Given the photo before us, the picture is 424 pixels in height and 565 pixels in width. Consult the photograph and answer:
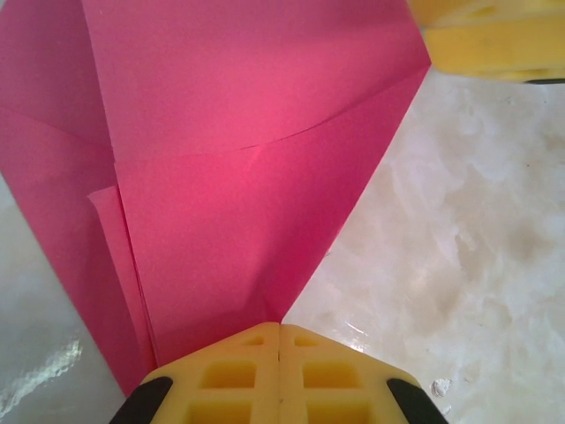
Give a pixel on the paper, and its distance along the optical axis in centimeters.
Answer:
(238,177), 11.8 centimeters

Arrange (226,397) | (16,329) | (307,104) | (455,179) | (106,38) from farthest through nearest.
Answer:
(455,179) > (307,104) > (106,38) > (16,329) > (226,397)

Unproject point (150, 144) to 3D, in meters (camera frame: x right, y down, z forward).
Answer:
(-0.039, -0.022, 0.108)

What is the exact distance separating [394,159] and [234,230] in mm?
77

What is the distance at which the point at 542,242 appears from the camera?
17.2 centimetres

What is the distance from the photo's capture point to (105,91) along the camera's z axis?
0.106 metres

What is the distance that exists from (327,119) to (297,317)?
0.077 meters

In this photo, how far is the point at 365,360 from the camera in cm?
7.0

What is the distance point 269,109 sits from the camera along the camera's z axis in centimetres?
12.9

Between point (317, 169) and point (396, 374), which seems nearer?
point (396, 374)

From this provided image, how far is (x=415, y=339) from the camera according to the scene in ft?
0.432

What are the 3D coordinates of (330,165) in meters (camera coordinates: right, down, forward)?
(0.021, -0.019, 0.134)

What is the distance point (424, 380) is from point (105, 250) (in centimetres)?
12.0

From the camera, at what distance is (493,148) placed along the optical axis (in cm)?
17.3

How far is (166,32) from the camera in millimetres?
118

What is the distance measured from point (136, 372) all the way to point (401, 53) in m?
0.164

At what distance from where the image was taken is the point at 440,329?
137 millimetres

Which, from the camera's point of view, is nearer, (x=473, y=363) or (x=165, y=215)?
(x=165, y=215)
